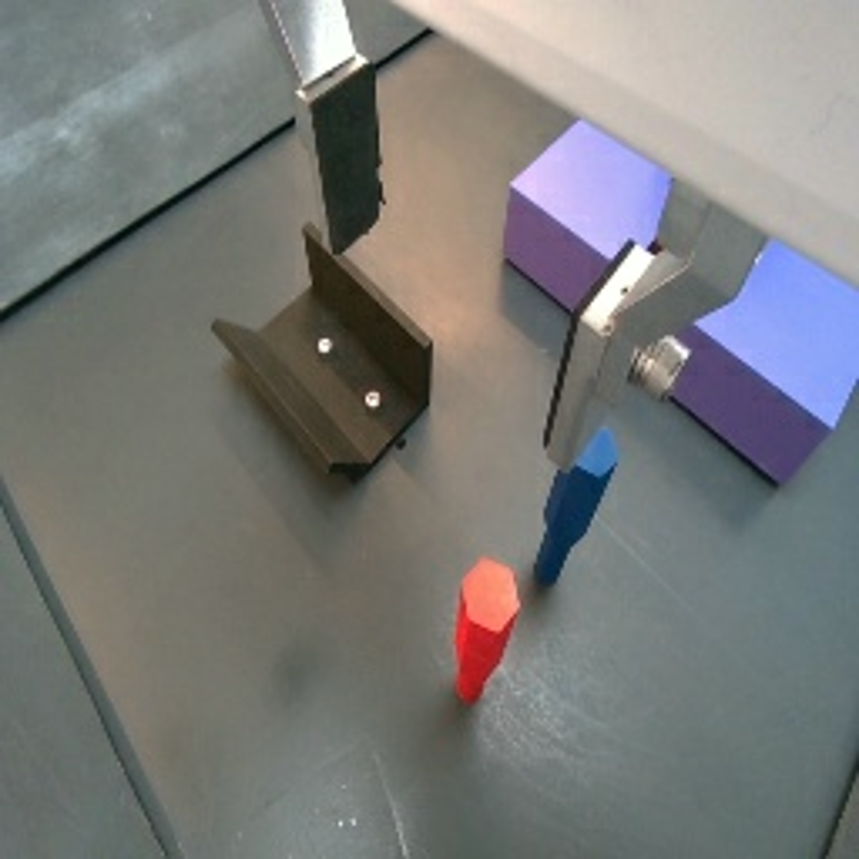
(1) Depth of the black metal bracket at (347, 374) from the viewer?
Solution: 363 mm
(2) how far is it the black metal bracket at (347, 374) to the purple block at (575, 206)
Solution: 182 mm
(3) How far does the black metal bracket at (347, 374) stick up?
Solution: 46 mm
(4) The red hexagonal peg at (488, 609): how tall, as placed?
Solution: 99 mm
